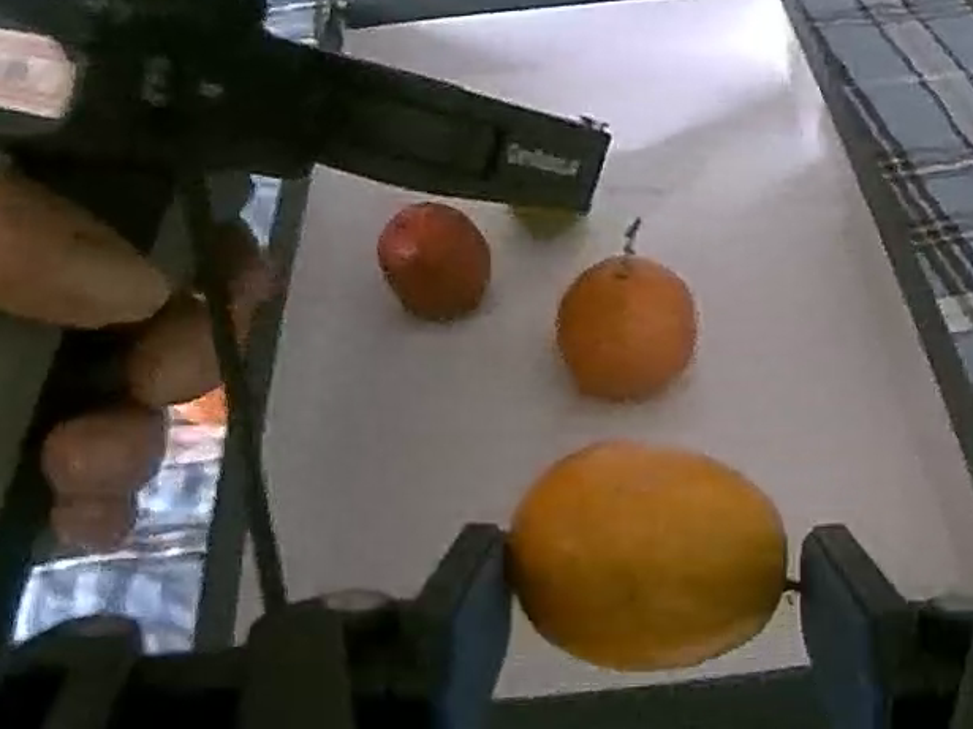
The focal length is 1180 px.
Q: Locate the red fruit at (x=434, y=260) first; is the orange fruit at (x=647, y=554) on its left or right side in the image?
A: right
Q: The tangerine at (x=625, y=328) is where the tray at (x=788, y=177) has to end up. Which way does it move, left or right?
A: left
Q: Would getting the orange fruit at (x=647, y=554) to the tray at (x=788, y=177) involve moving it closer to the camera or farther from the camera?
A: farther
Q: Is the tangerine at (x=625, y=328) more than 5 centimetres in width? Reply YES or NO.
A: NO
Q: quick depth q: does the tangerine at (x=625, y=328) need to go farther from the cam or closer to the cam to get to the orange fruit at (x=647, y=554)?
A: closer
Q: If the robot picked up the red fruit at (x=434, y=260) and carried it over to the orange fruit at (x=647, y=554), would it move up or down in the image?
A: down
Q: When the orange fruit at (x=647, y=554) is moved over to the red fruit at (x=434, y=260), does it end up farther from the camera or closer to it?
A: farther
